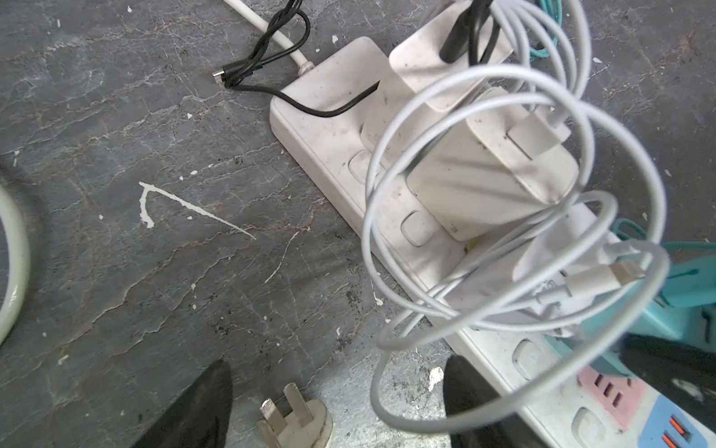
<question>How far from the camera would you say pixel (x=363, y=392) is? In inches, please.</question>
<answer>~6.7 in</answer>
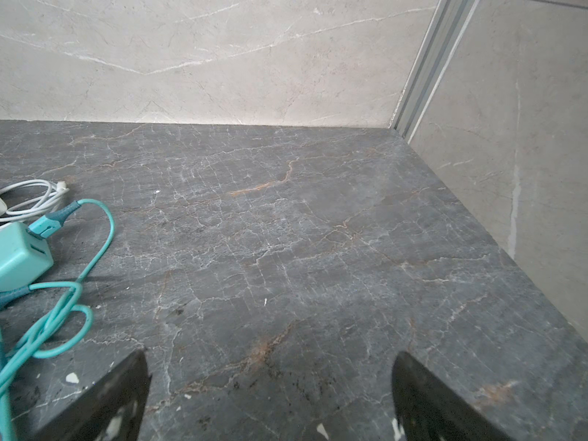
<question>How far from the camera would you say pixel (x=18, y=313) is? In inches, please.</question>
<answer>~6.4 in</answer>
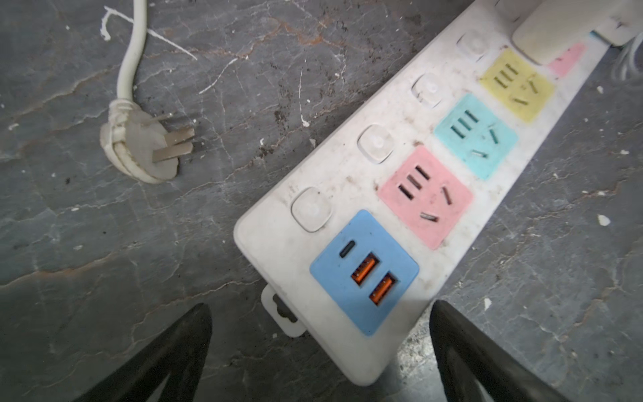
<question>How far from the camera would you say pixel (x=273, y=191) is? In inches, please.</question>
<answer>~3.7 in</answer>
